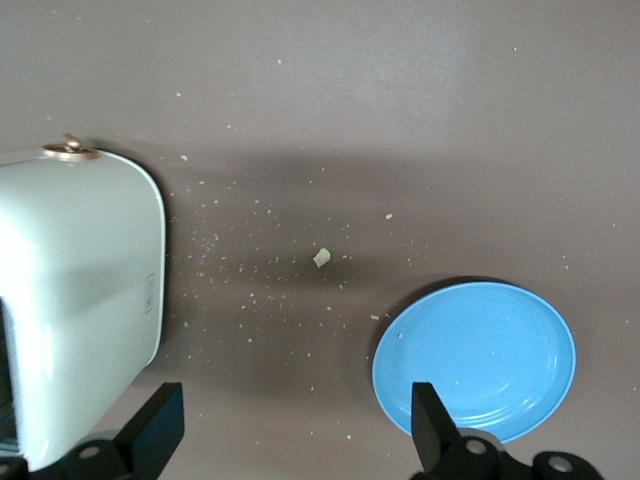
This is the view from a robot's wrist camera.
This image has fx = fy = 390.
Right now, the pale toaster-like box at pixel [69, 300] is 17.4 cm from the gripper tips.
